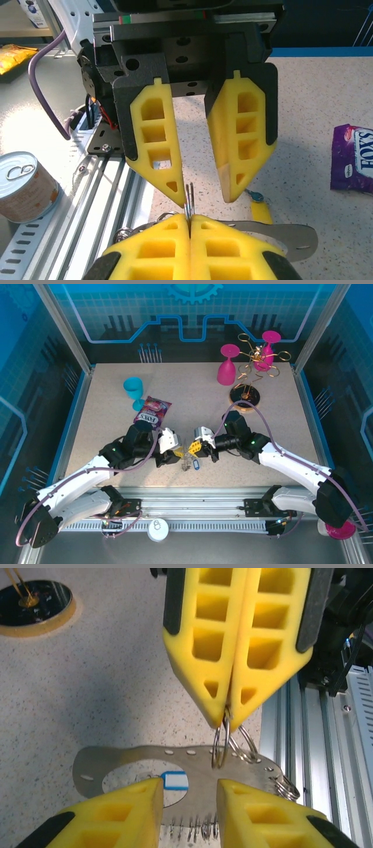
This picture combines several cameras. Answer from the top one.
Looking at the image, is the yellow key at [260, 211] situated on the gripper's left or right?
right
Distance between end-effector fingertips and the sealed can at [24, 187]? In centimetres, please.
26.6cm
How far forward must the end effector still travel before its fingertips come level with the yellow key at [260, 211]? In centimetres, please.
16.0cm
